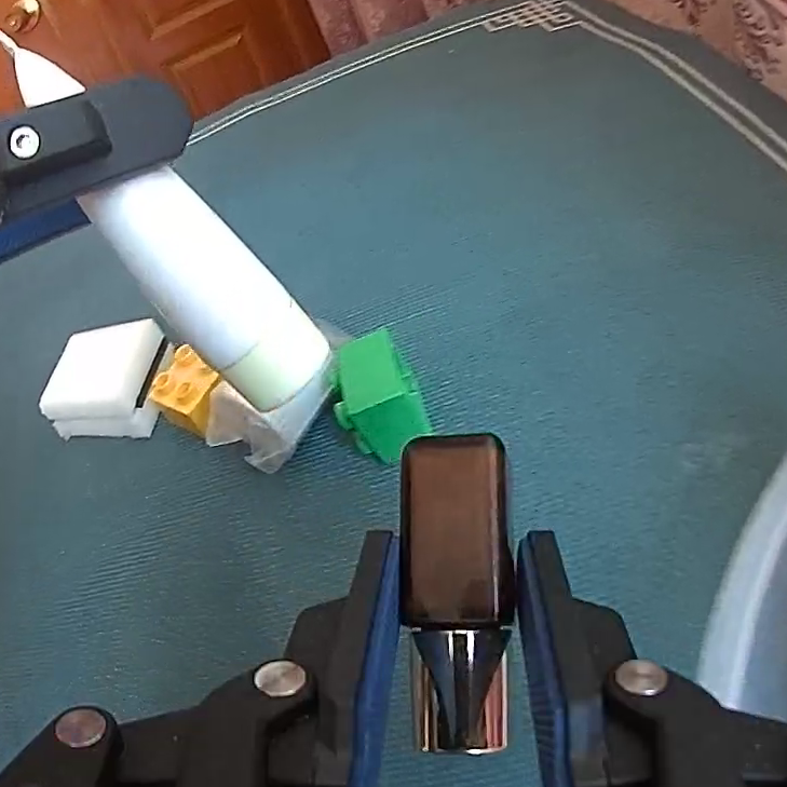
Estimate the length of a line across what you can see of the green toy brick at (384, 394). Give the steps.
Actual span ≈ 2.7 cm
Edge pixels: (338, 421), (413, 378)
Span in the image = √((413 − 338)² + (421 − 378)²) = 86 px
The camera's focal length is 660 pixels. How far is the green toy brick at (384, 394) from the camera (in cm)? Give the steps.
Distance = focal length × actual span / span in the image = 660 × 2.7 / 86 = 20.7 cm
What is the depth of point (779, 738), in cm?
6.8
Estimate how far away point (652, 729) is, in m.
0.069
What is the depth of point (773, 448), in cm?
18.6
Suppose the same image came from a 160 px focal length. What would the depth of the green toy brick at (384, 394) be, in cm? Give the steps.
Distance = focal length × actual span / span in the image = 160 × 2.7 / 86 = 5.0 cm
